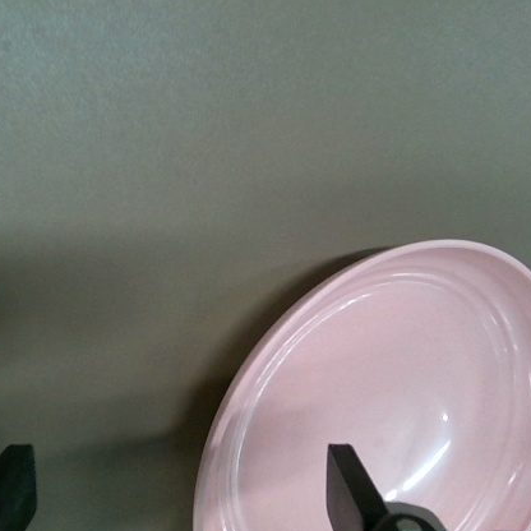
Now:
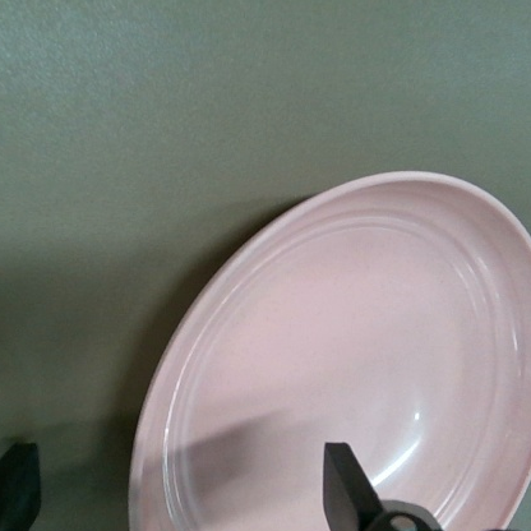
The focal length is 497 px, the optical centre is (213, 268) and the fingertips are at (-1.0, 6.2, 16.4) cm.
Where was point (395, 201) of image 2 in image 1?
[425, 260]
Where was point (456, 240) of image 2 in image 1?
[479, 291]
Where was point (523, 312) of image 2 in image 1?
out of view
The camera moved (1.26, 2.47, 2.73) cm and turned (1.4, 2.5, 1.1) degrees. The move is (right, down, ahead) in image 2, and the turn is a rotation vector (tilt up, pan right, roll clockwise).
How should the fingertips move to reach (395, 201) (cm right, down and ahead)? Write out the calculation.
In image 1: (425, 260)
Lens distortion: small
With the camera's turn undone = (425, 260) rotated by (-1.4, -2.5, -1.1) degrees = (400, 268)
Parallax in y = 268 - 201 = 67 px
Pixels from centre = 268 - 268 = 0 px
Depth = (focal length × move down - pixels from centre × move ahead) / parallax = (497 × 2.47 - 0 × 2.73) / 67 = (1227.59 - 0) / 67 = 1227.59 / 67 = 18.3 cm
Right of the camera = (x - centre x) × depth / focal length = (395 - 213) × 18.3 / 497 = 6.7 cm
Down from the camera = (y - centre y) × depth / focal length = (201 - 268) × 18.3 / 497 = -2.5 cm
From the fingertips = (right, down, depth) - fingertips = (6.7, -2.5, 18.3) - (-1.0, 6.2, 16.4) = (7.7, -8.7, 1.9) cm
Between the fingers? no
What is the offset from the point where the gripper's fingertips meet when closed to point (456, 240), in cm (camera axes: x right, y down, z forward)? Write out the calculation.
In image 1: (479, 291)
Lens distortion: small
With the camera's turn undone = (479, 291) rotated by (-1.4, -2.5, -1.1) degrees = (453, 298)
Parallax in y = 298 - 240 = 58 px
Pixels from centre = 298 - 268 = 30 px
Depth = (focal length × move down - pixels from centre × move ahead) / parallax = (497 × 2.47 - 30 × 2.73) / 58 = (1227.59 - 81.9) / 58 = 1145.69 / 58 = 19.8 cm
Right of the camera = (x - centre x) × depth / focal length = (456 - 213) × 19.8 / 497 = 9.7 cm
Down from the camera = (y - centre y) × depth / focal length = (240 - 268) × 19.8 / 497 = -1.1 cm
From the fingertips = (right, down, depth) - fingertips = (9.7, -1.1, 19.8) - (-1.0, 6.2, 16.4) = (10.7, -7.3, 3.4) cm
Between the fingers? no
